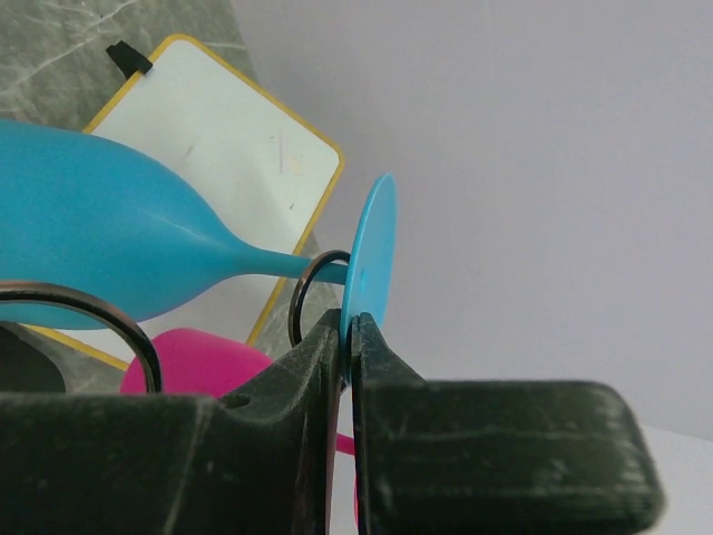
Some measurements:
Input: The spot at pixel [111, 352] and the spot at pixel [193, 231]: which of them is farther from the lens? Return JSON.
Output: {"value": "spot at pixel [111, 352]"}
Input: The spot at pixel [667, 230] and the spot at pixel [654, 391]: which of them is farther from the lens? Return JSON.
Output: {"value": "spot at pixel [654, 391]"}
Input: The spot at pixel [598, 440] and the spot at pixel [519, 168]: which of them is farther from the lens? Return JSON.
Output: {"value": "spot at pixel [519, 168]"}
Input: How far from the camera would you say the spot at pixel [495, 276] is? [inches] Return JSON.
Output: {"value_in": 22.4}
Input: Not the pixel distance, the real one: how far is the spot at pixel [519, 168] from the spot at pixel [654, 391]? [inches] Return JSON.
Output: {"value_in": 13.3}
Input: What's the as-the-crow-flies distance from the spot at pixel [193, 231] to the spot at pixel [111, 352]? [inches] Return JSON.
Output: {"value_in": 9.7}
